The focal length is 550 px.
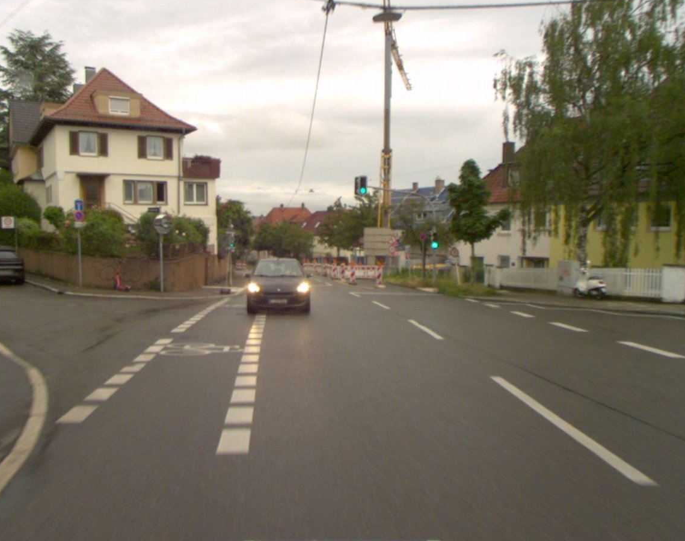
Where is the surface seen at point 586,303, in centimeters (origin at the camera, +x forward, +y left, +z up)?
(2022, -785, -111)

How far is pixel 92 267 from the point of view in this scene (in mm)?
21134

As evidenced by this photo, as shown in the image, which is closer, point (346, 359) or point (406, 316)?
point (346, 359)

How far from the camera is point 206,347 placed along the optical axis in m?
9.37

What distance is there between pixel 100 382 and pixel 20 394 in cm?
101

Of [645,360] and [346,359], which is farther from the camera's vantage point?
[645,360]

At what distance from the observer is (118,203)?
103ft

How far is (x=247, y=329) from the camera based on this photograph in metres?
11.2

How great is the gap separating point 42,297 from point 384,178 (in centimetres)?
3393

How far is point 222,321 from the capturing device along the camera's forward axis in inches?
517

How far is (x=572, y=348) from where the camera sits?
9864mm

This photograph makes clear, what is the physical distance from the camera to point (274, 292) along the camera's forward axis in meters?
14.7

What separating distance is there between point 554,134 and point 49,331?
18753 mm

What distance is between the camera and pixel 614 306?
64.0ft

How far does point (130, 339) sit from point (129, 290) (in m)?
11.3

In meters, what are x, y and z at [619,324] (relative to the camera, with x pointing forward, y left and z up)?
(14.27, -6.25, -1.29)

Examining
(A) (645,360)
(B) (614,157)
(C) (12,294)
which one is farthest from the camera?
(B) (614,157)

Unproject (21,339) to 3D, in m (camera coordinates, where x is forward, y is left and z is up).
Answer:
(9.69, 6.27, -1.35)

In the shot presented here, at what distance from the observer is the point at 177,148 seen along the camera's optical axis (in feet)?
109

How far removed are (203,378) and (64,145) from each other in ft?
91.0

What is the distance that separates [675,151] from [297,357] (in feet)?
62.1

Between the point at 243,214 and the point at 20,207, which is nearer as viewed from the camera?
the point at 20,207

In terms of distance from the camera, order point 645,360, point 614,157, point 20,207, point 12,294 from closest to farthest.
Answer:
point 645,360
point 12,294
point 614,157
point 20,207
